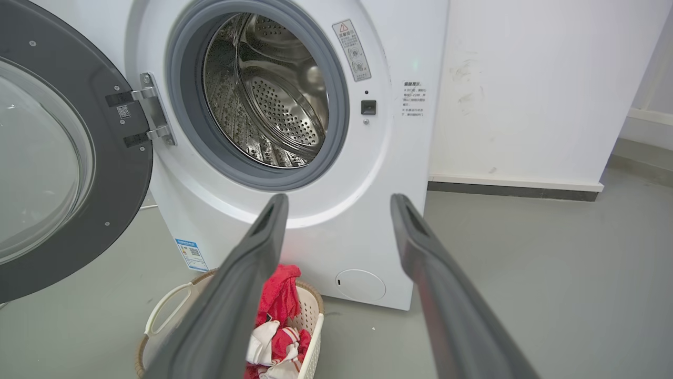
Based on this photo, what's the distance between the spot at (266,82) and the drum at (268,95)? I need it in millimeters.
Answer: 38 mm.
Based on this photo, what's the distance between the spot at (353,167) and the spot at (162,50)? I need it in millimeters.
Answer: 387 mm.
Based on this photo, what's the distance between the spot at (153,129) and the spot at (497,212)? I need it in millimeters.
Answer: 1040 mm.
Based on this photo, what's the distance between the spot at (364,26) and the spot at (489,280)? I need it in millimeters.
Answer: 678 mm.
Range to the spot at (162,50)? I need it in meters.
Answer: 0.441 m.
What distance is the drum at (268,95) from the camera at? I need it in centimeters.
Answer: 81.8 cm.
